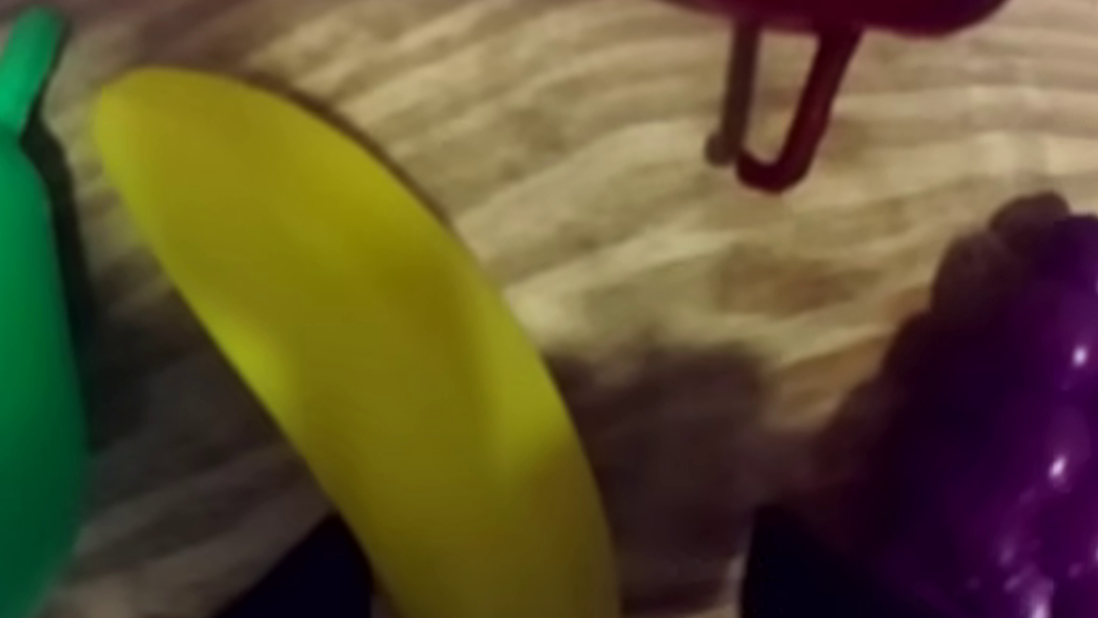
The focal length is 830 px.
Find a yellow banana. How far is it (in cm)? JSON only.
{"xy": [353, 311], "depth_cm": 8.8}
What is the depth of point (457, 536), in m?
0.10
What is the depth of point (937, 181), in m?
0.12
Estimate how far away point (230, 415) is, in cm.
12.8
